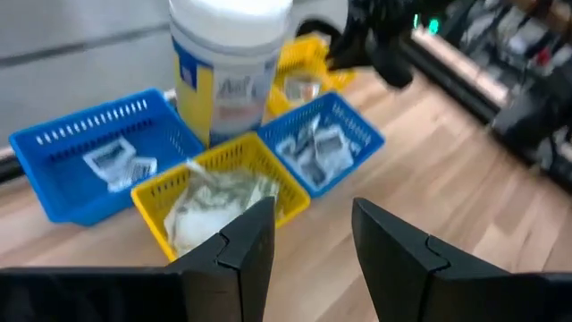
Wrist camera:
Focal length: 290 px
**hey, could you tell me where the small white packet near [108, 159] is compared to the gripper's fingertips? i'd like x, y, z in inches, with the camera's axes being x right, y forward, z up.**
(-8.9, 9.3, 0.9)

